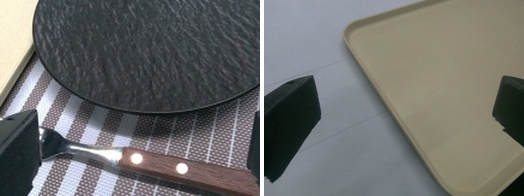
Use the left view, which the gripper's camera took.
Please tell me the depth of the spot at (17,182) as seen from the camera.
Answer: 7.6 centimetres
Please tell me the depth of the fork at pixel (154,164) as seen from the camera.
Answer: 15.7 centimetres
Please tell me the depth of the round dark plate at pixel (166,30) as seen from the camera.
Answer: 21.2 centimetres
Please tell me the depth of the spot at (126,1) as seen from the camera.
Answer: 23.4 centimetres
